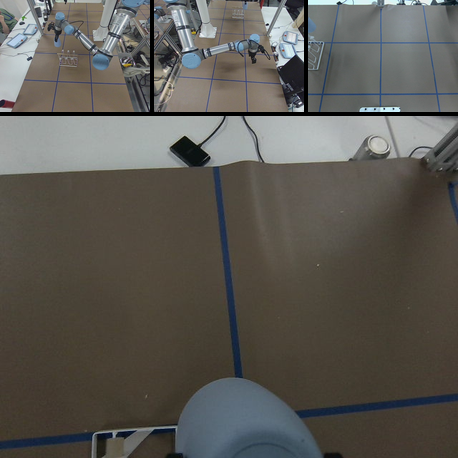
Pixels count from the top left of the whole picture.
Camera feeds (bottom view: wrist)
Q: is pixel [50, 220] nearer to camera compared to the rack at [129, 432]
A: no
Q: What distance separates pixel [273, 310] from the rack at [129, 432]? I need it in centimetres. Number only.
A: 25.6
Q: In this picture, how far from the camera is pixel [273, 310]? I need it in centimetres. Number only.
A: 48.8
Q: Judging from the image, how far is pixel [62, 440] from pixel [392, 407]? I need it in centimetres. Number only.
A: 44.5
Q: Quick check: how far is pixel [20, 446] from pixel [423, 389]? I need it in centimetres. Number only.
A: 54.7
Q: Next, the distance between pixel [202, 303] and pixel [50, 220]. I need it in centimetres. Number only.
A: 26.7
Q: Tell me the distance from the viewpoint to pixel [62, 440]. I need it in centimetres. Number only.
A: 42.8
